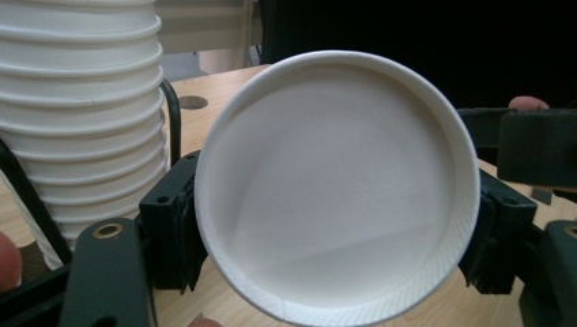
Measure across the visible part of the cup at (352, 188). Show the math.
True size ~ 7.1 cm
Edge pixels: (195, 188), (479, 188)
Size in pixels = 479 - 195 = 284 px
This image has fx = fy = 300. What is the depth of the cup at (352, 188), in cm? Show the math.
Depth = focal length * true size / size in pixels = 300 * 7.1 / 284 = 7.5 cm
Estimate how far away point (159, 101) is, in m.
0.17
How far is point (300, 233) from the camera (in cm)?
8.2
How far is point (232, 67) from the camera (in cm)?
209.2
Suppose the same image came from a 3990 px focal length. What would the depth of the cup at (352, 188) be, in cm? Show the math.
Depth = focal length * true size / size in pixels = 3990 * 7.1 / 284 = 99.8 cm
